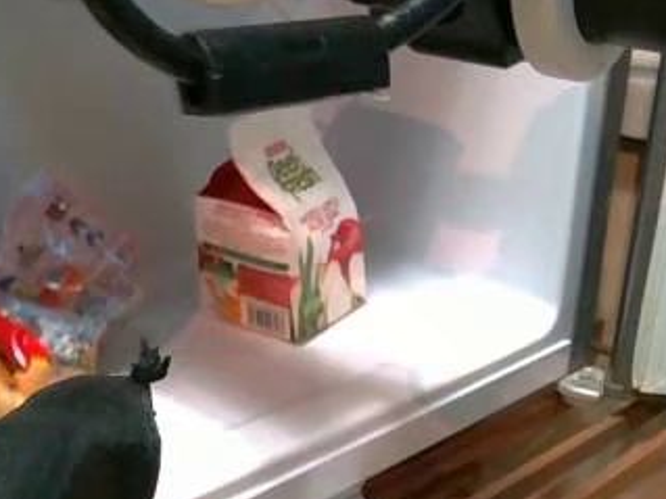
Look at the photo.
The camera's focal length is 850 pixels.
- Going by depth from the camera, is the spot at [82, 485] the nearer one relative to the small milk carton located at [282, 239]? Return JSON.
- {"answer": true}
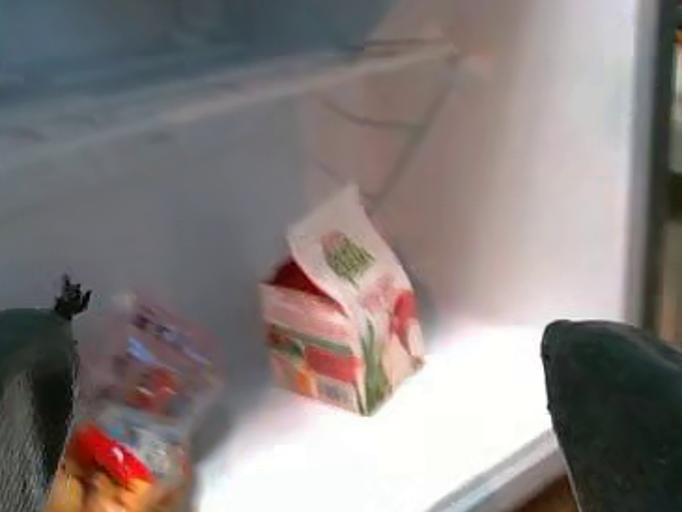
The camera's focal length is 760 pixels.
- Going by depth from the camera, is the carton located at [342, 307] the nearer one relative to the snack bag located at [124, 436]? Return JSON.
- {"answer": false}
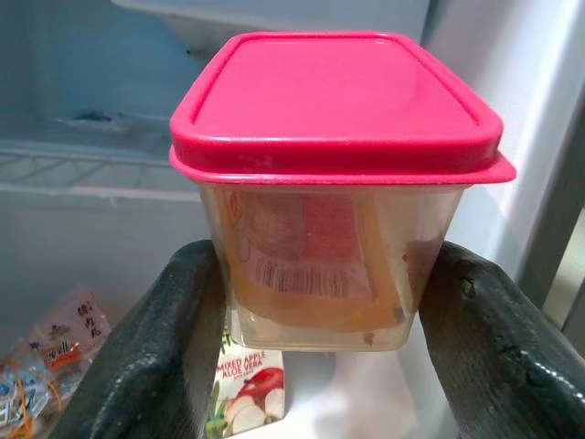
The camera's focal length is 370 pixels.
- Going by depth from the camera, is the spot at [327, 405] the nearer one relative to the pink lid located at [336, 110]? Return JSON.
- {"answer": false}
